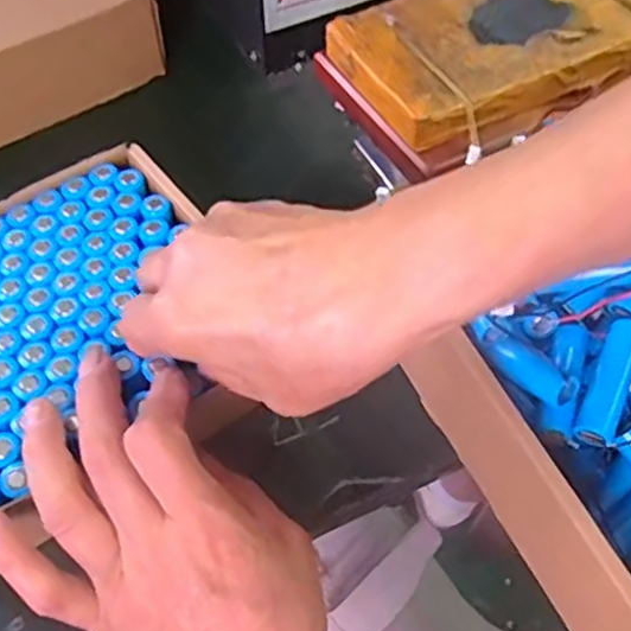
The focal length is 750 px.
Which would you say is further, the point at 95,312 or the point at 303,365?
the point at 95,312

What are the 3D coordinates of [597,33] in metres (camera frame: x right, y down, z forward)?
(0.124, -0.124, 0.342)

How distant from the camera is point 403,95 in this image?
324mm

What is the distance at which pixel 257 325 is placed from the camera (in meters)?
0.223

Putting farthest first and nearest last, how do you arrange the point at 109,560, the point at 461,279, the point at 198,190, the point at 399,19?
1. the point at 198,190
2. the point at 399,19
3. the point at 109,560
4. the point at 461,279

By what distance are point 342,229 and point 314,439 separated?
13.9 cm

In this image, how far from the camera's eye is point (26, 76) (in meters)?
0.441

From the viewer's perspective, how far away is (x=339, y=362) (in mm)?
223

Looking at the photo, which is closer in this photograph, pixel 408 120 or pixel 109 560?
pixel 109 560

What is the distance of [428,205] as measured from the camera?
21.2 centimetres

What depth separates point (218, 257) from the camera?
0.232 meters

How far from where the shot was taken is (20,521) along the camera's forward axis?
26.2cm

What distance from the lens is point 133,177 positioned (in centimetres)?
36.2

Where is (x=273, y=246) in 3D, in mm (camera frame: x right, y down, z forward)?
(-13, -21, 230)

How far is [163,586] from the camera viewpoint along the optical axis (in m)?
0.256

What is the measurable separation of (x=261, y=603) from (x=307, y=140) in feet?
0.904

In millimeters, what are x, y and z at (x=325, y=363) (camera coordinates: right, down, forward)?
(3, 14, 224)

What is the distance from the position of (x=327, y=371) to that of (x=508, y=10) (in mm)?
225

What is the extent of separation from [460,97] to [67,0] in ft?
0.854

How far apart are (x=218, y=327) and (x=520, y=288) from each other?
0.088 meters

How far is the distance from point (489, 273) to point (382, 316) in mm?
32

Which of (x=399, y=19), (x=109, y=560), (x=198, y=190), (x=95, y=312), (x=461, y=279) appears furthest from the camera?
(x=198, y=190)

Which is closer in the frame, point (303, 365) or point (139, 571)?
point (303, 365)
